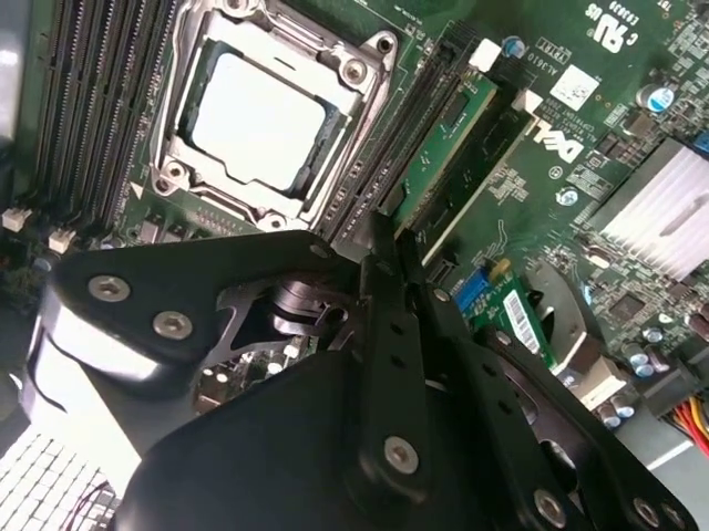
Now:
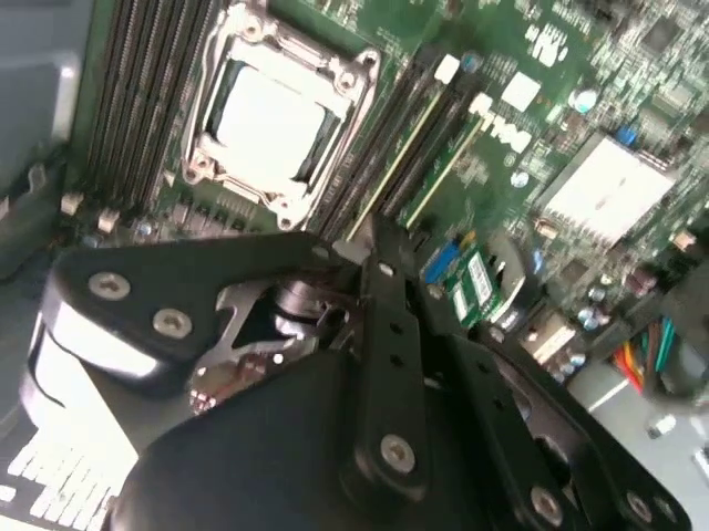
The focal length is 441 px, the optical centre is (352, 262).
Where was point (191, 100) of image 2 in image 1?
[160, 92]
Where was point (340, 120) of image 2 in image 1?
[346, 118]
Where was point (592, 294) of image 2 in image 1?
[647, 334]
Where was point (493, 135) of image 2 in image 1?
[537, 140]
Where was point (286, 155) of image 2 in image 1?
[280, 162]
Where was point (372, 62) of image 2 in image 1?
[388, 46]
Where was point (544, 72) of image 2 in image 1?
[606, 61]
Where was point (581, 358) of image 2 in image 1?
[630, 409]
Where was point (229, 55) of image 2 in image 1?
[207, 35]
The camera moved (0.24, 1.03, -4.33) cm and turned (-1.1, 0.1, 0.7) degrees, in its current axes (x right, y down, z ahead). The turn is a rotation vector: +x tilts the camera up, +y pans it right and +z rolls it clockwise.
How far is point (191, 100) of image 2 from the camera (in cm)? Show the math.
In image 1: (160, 92)
Lens distortion: small
Without the rotation = (160, 92) rotated by (1.1, -0.1, -0.7) degrees = (155, 84)
Shift in x = 155 - 191 = -36 px
Pixels from centre = 155 - 352 = -197 px
Depth = (focal length * move right - pixels from centre * move ahead) / shift = (441 * 0.24 - (-197) * (-4.33)) / (-36) = (105.84 - 853.01) / (-36) = -747.17 / (-36) = 20.8 cm
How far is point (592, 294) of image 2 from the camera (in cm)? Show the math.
In image 1: (647, 334)
Lens distortion: small
Without the rotation = (647, 334) rotated by (1.1, -0.1, -0.7) degrees = (646, 322)
Shift in x = 646 - 592 = 54 px
Pixels from centre = 646 - 352 = 294 px
Depth = (focal length * move right - pixels from centre * move ahead) / shift = (441 * 0.24 - 294 * (-4.33)) / 54 = (105.84 - (-1273.02)) / 54 = 1378.86 / 54 = 25.5 cm
